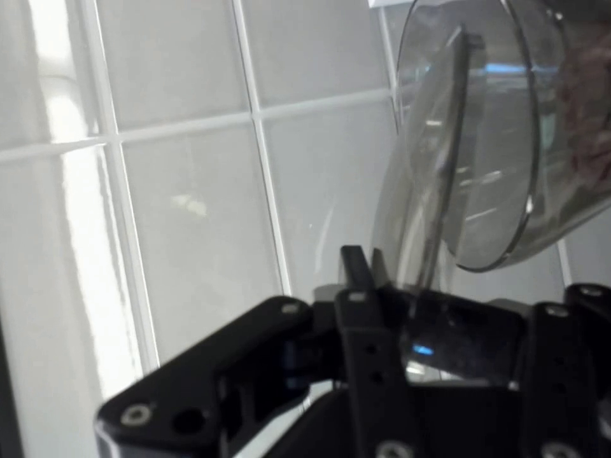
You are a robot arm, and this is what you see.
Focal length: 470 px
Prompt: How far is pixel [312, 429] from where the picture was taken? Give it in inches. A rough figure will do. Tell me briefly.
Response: From the viewpoint of this photo, pixel [312, 429] is 3 in away.

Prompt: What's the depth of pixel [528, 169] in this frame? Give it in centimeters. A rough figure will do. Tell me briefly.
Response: Pixel [528, 169] appears at a camera distance of 17 cm.

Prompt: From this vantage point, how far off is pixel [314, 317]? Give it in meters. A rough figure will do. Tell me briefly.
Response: Pixel [314, 317] is at a depth of 0.13 m.

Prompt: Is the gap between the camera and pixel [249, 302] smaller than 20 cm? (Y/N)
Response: N

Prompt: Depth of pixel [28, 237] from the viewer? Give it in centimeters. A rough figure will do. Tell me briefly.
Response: The estimated depth of pixel [28, 237] from the camera is 32 cm.

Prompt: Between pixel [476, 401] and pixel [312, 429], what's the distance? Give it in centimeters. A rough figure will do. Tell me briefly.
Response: Going straight from pixel [476, 401] to pixel [312, 429] covers 3 cm.

